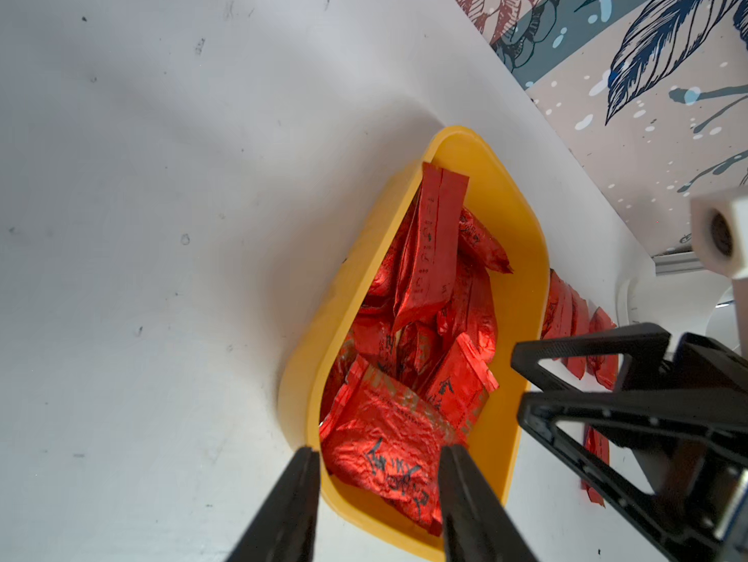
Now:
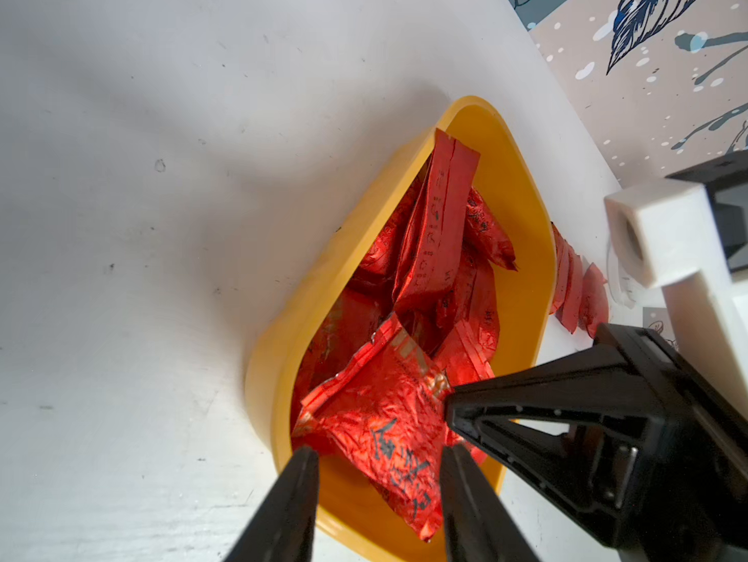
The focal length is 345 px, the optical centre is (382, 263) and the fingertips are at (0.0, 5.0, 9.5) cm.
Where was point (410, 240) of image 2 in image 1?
[407, 261]
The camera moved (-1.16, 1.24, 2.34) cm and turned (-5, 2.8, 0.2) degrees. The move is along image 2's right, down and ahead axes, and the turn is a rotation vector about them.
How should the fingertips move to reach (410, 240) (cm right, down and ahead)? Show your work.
In image 1: (407, 261)
Lens distortion: small, but non-square pixels can throw off triangulation
Depth by eye ≈ 20.0 cm
Right of the camera = (x − centre x) × depth ÷ focal length = (410 − 382) × 20.0 ÷ 345 = 1.6 cm
Down from the camera = (y − centre y) × depth ÷ focal length = (240 − 263) × 20.0 ÷ 345 = -1.3 cm
Offset = (right, down, depth) − fingertips = (1.6, -1.3, 20.0) − (0.0, 5.0, 9.5) = (1.6, -6.3, 10.5) cm
Between the fingers? no
